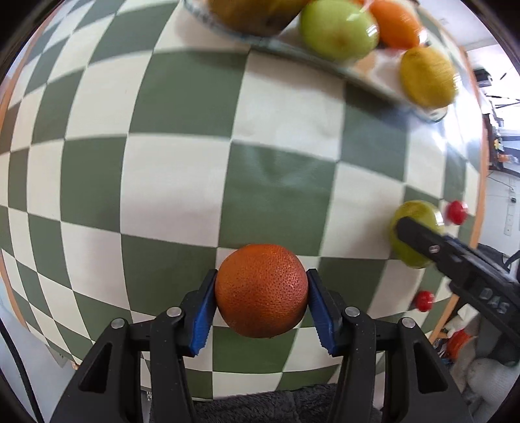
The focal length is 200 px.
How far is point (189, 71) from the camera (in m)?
0.11
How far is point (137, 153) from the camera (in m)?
0.12
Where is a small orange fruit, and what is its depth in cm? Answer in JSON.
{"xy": [260, 284], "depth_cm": 8.7}
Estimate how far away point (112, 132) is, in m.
0.11
